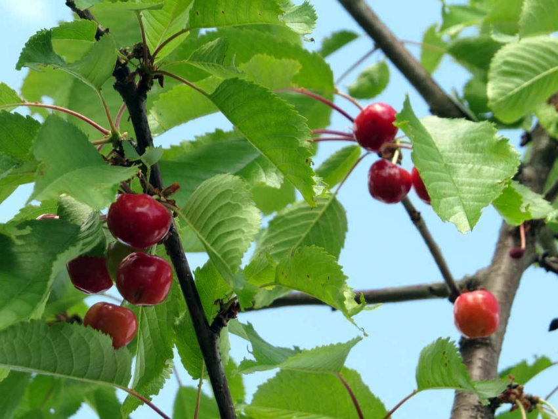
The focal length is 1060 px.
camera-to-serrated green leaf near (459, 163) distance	39.4 cm
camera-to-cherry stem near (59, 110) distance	36.1 cm
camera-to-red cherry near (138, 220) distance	31.8 cm
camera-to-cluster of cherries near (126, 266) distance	33.6 cm
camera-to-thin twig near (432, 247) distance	55.4 cm
